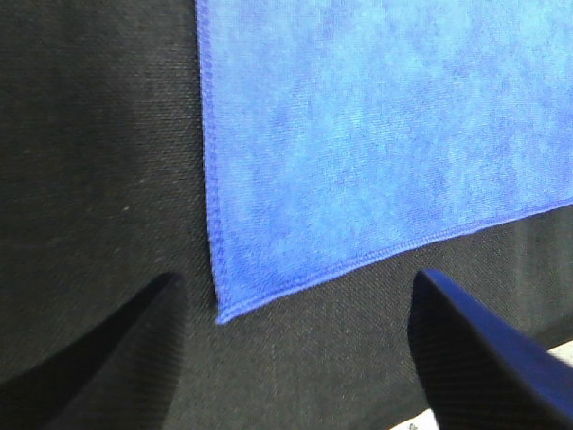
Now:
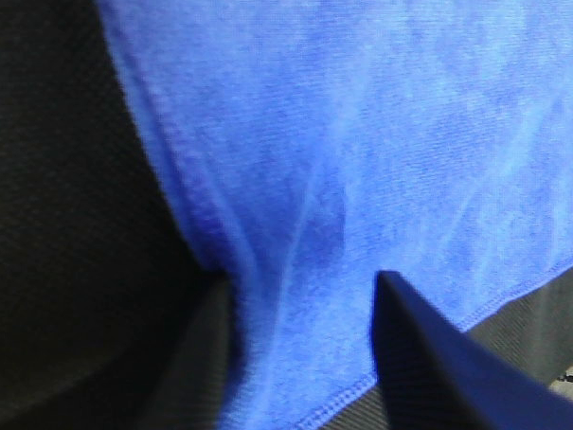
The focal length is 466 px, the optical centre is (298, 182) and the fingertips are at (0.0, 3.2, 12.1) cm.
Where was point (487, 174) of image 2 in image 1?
[451, 122]
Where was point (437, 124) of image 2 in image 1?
[411, 84]
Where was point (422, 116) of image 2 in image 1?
[401, 78]
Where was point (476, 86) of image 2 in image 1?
[437, 62]
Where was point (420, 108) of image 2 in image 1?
[399, 73]
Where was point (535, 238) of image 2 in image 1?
[502, 182]
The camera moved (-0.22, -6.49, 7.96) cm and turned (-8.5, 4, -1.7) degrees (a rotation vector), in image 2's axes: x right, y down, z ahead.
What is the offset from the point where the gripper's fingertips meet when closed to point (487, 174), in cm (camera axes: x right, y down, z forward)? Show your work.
Match in image 1: (451, 122)
Lens distortion: small
Corrected for the turn = (451, 122) rotated by (8.5, -4, 1.7) degrees = (422, 56)
Shift in y = 56 - 174 = -118 px
Pixels from centre = 56 - 182 = -126 px
Depth = (focal length * move down - pixels from centre * move ahead) / shift = (466 * (-6.49) - (-126) * 7.96) / (-118) = (-3024.34 - (-1002.96)) / (-118) = -2021.38 / (-118) = 17.1 cm
Right of the camera = (x - centre x) * depth / focal length = (487 - 298) * 17.1 / 466 = 6.9 cm
Down from the camera = (y - centre y) * depth / focal length = (174 - 182) * 17.1 / 466 = -0.3 cm
Offset = (right, down, depth) - fingertips = (6.9, -0.3, 17.1) - (0.0, 3.2, 12.1) = (6.9, -3.5, 5.0) cm
Is that point where the fingertips would close? no
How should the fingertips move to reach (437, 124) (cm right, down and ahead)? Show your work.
Match in image 1: (411, 84)
Lens distortion: small
Corrected for the turn = (411, 84) rotated by (8.5, -4, 1.7) degrees = (385, 14)
Shift in y = 14 - 124 = -110 px
Pixels from centre = 14 - 182 = -168 px
Depth = (focal length * move down - pixels from centre * move ahead) / shift = (466 * (-6.49) - (-168) * 7.96) / (-110) = (-3024.34 - (-1337.28)) / (-110) = -1687.06 / (-110) = 15.3 cm
Right of the camera = (x - centre x) * depth / focal length = (437 - 298) * 15.3 / 466 = 4.6 cm
Down from the camera = (y - centre y) * depth / focal length = (124 - 182) * 15.3 / 466 = -1.9 cm
Offset = (right, down, depth) - fingertips = (4.6, -1.9, 15.3) - (0.0, 3.2, 12.1) = (4.6, -5.1, 3.2) cm
Is that point where the fingertips would close? no
